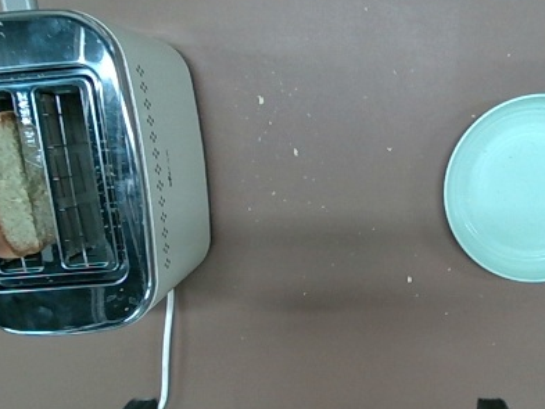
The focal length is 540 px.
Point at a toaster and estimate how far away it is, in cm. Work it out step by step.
Position in the image: (101, 90)
Edges: (42, 10), (106, 327)
Span in pixels = √((106 − 42)² + (327 − 10)²) = 323 px
Actual span ≈ 24.1 cm
Depth = focal length × actual span ÷ span in pixels = 540 × 24.1 ÷ 323 = 40.3 cm
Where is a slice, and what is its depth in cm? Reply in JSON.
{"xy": [6, 201], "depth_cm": 37.6}
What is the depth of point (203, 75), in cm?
56.7
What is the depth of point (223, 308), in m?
0.611
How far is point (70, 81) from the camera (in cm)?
39.0
